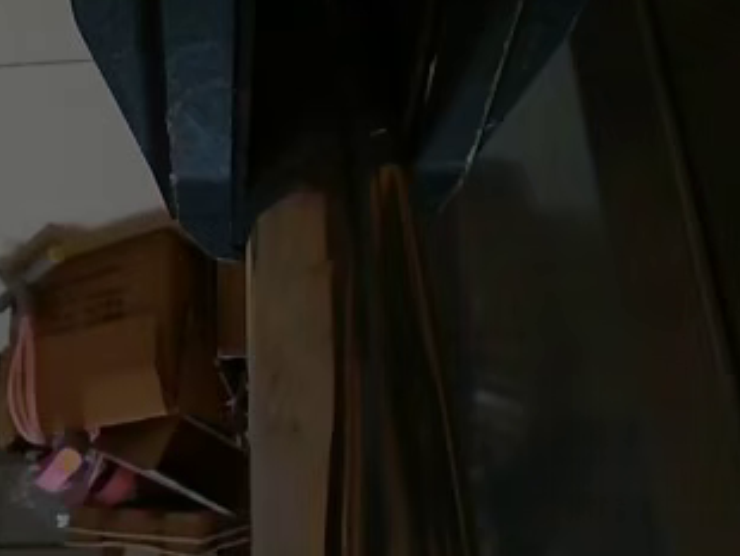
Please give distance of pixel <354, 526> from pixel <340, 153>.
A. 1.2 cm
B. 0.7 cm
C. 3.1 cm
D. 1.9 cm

C

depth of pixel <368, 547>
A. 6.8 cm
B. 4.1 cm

A

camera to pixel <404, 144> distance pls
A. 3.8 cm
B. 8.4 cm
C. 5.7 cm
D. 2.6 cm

B

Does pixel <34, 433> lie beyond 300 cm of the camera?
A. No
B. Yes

A

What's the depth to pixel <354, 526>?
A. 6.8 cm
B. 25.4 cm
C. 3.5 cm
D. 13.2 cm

A

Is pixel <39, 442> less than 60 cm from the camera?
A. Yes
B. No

B

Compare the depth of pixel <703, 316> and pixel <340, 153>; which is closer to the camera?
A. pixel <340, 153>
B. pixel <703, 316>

A

